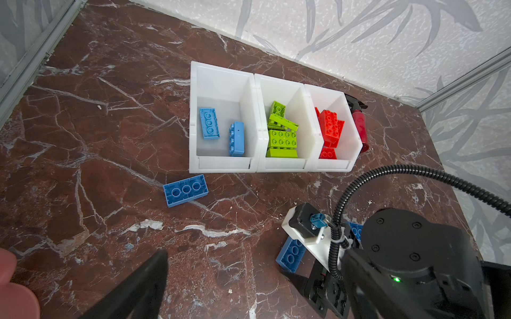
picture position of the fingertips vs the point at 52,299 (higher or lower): Higher
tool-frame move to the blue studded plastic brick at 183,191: 11 cm to the left, 9 cm down and 18 cm forward
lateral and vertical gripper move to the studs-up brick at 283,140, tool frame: 6 cm to the right and 4 cm down
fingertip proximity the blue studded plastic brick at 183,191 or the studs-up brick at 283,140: The blue studded plastic brick
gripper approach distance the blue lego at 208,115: 31 cm
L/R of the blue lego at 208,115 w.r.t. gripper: Left
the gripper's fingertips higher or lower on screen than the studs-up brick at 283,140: Lower
